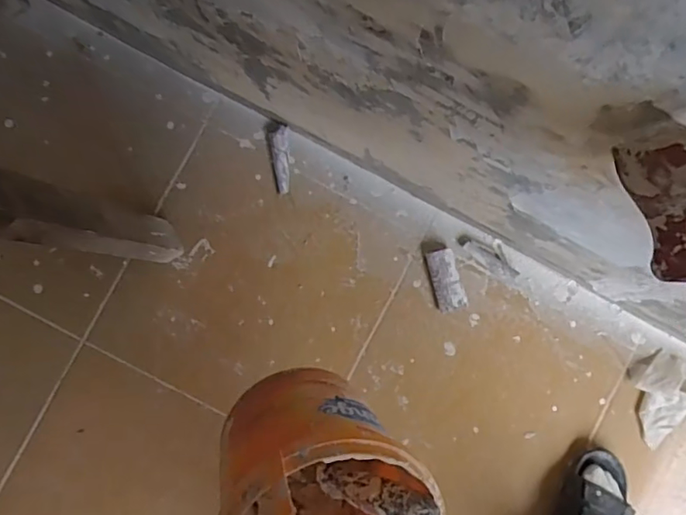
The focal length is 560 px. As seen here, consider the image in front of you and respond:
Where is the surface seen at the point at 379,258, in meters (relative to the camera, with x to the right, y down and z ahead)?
(0.060, 0.002, 0.916)

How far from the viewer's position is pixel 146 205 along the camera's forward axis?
0.900 meters

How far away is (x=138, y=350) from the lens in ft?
2.937

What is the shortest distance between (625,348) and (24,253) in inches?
38.58

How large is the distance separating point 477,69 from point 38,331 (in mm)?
930

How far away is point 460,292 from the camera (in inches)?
34.89

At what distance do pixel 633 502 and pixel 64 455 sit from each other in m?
0.906

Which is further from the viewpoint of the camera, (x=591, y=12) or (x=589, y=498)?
(x=589, y=498)

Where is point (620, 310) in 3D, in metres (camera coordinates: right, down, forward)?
(0.453, 0.087, 0.894)

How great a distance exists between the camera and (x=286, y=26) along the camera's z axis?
1.769ft

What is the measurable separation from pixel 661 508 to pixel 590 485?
151mm

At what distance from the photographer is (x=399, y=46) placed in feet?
1.507

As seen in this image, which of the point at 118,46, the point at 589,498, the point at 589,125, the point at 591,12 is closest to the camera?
the point at 591,12

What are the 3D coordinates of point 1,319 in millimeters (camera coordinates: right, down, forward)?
(-573, 103, 967)

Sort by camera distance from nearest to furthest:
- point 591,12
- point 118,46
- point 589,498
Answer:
point 591,12
point 589,498
point 118,46

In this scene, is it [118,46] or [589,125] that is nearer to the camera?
[589,125]

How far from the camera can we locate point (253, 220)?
0.914m

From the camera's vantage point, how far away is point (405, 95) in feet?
1.785

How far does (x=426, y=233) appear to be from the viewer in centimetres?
91.5

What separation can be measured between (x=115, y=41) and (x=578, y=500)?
1.037 meters

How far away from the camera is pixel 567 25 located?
32.2cm

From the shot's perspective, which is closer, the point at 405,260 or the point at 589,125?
the point at 589,125

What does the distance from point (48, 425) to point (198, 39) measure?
0.613 meters
